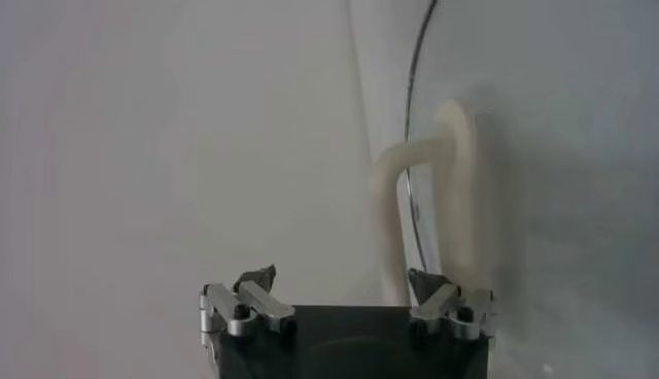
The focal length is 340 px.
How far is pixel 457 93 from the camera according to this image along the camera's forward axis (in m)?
0.200

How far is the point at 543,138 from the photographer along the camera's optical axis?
0.140 m

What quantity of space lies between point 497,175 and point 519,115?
35 mm

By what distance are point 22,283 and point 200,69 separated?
41.3 cm

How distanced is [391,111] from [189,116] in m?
0.282

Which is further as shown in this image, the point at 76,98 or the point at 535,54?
the point at 76,98

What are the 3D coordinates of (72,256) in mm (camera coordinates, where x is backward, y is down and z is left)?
(-493, 97, 380)

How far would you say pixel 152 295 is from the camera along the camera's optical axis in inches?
20.39

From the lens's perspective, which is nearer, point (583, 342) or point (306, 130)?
point (583, 342)

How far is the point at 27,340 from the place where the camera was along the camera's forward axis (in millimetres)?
515

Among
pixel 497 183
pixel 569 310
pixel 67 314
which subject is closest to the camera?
pixel 569 310

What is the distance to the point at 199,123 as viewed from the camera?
46.6 centimetres

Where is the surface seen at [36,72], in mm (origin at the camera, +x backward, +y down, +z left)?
(-435, -153, 382)

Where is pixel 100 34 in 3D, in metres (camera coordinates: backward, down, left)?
(-0.431, -0.201, 0.297)

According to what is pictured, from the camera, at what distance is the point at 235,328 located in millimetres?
141

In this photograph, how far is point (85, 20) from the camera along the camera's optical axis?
42.6 centimetres

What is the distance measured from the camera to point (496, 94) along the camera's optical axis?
0.165m

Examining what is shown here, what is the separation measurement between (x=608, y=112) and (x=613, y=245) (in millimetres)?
46

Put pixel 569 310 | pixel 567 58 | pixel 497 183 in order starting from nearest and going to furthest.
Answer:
pixel 567 58, pixel 569 310, pixel 497 183

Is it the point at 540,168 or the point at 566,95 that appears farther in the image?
the point at 540,168

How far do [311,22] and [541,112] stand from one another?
15.00 inches

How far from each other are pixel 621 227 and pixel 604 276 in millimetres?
22

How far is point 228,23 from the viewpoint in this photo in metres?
0.440
